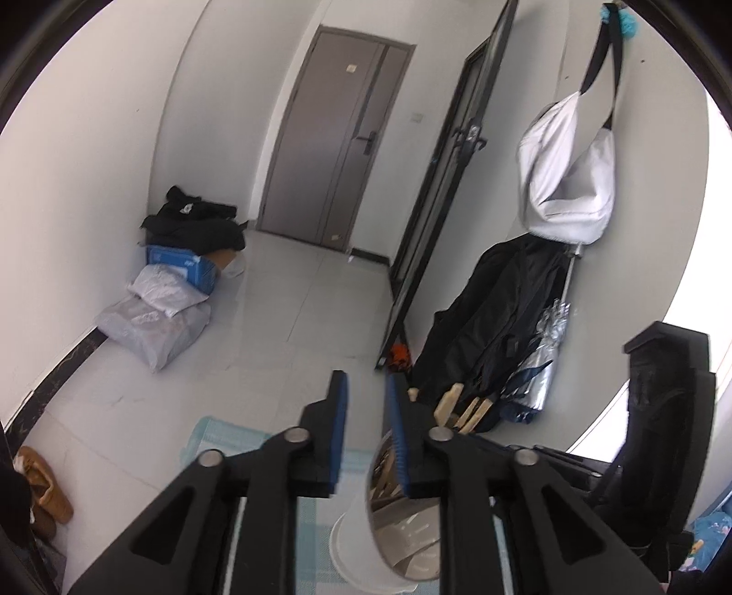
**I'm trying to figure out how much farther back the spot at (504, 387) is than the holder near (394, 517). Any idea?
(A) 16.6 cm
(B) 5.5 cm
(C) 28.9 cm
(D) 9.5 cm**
(C) 28.9 cm

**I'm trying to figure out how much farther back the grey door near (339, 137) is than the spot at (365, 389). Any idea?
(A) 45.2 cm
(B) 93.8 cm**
(B) 93.8 cm

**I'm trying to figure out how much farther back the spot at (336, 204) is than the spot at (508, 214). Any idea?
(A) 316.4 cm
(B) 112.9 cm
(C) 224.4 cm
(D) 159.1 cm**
(D) 159.1 cm

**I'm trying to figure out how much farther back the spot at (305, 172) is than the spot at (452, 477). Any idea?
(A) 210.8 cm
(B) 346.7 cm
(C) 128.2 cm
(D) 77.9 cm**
(A) 210.8 cm

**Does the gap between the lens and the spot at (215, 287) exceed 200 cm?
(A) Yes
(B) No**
(B) No

